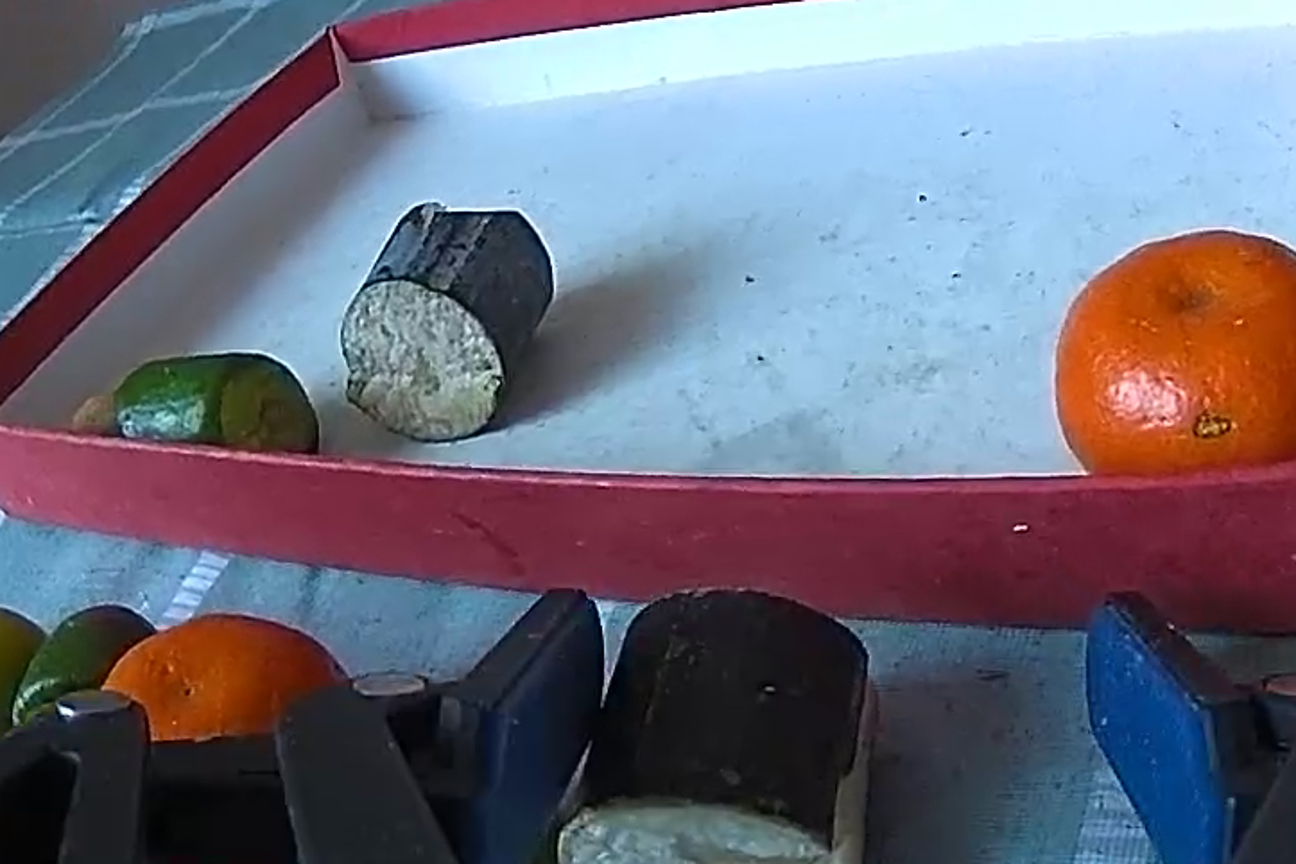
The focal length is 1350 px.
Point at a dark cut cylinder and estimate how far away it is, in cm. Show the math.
Position in the image: (445, 314)
Opposite edges: (389, 428), (493, 212)
Apparent span = sqrt((493 - 389)^2 + (428 - 212)^2) = 240 px
True span ≈ 4.7 cm
Distance from the camera = focal length * true span / apparent span = 1350 * 4.7 / 240 = 26.4 cm
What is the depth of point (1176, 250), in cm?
19.0
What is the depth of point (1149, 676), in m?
0.11
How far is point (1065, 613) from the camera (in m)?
0.18
